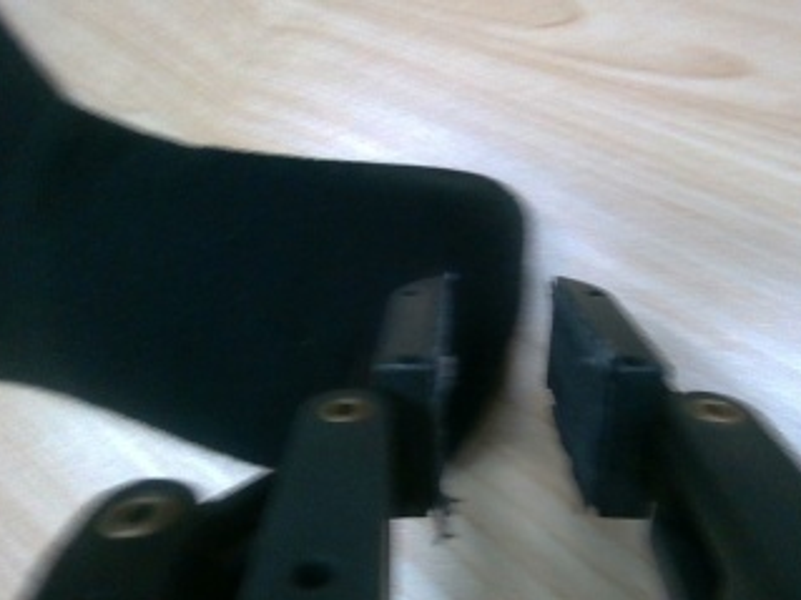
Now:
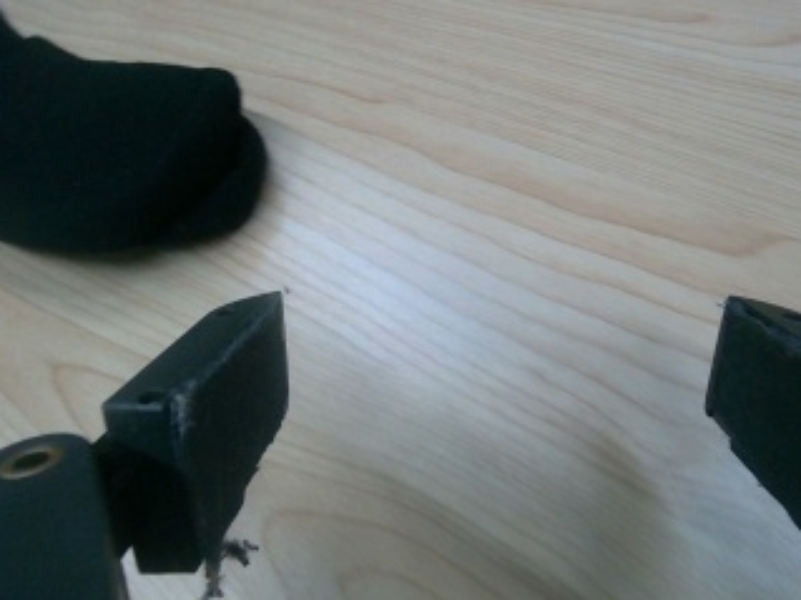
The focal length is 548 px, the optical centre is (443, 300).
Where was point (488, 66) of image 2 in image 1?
[732, 283]
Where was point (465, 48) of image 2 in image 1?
[690, 237]
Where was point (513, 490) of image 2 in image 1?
out of view
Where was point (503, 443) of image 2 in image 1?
out of view
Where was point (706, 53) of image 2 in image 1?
out of view
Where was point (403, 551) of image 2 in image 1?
out of view
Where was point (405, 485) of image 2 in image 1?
out of view
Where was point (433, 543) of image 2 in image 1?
out of view
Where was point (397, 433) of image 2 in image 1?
out of view
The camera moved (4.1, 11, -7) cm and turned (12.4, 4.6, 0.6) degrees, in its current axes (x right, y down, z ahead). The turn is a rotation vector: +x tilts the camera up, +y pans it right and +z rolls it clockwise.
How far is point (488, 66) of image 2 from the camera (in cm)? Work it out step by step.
In image 1: (732, 283)
Lens distortion: small
Corrected for the turn = (732, 283) rotated by (-12.4, -4.6, -0.6) degrees = (682, 398)
Parallax in y = 398 - 66 = 332 px
Pixels from centre = 398 - 300 = 98 px
Depth = (focal length × move down - pixels from centre × move ahead) / parallax = (548 × 11 - 98 × (-7)) / 332 = (6028 - (-686)) / 332 = 6714 / 332 = 20.2 cm
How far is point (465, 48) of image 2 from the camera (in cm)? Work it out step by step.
In image 1: (690, 237)
Lens distortion: small
Corrected for the turn = (690, 237) rotated by (-12.4, -4.6, -0.6) degrees = (638, 354)
Parallax in y = 354 - 48 = 306 px
Pixels from centre = 354 - 300 = 54 px
Depth = (focal length × move down - pixels from centre × move ahead) / parallax = (548 × 11 - 54 × (-7)) / 306 = (6028 - (-378)) / 306 = 6406 / 306 = 20.9 cm
